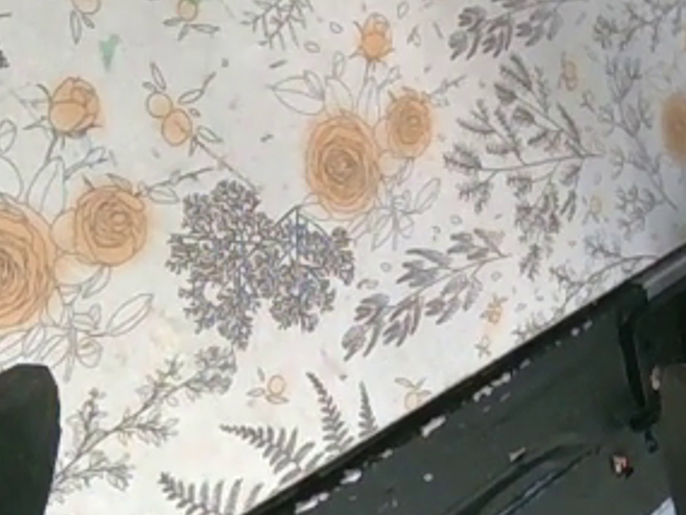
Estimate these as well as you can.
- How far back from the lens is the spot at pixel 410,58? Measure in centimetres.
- 43.7 centimetres.
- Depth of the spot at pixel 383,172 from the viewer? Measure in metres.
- 0.426 metres.
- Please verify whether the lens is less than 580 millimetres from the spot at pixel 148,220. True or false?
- True.
